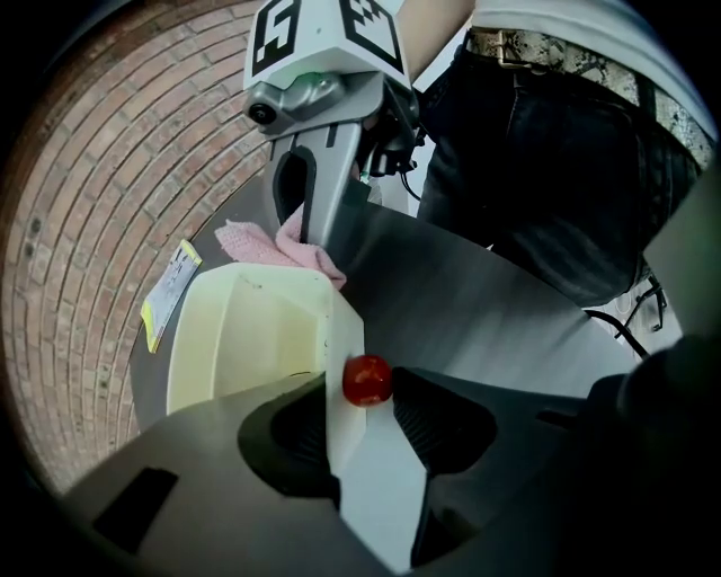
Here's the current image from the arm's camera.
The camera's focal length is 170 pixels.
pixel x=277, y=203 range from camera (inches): 4
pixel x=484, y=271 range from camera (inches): 6
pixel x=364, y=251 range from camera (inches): 8
